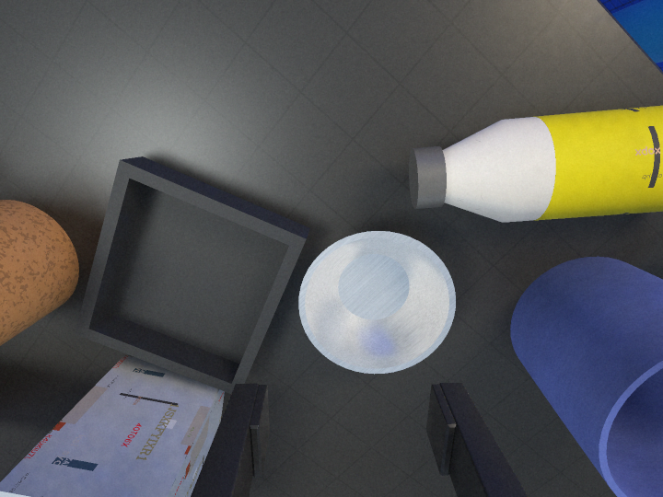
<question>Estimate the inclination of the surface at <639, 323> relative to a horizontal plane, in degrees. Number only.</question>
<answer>90</answer>
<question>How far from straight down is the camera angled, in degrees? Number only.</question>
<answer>17</answer>
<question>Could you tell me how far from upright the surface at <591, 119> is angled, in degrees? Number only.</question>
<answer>26</answer>
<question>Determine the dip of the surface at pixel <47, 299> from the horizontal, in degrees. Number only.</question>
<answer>88</answer>
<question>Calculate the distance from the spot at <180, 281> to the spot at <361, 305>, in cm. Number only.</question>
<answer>11</answer>
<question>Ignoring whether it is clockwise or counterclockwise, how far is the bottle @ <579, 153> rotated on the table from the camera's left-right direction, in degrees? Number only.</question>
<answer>5</answer>
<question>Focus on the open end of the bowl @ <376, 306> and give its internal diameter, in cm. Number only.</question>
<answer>8</answer>
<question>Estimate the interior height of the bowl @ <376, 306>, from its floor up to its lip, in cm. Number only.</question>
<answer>3</answer>
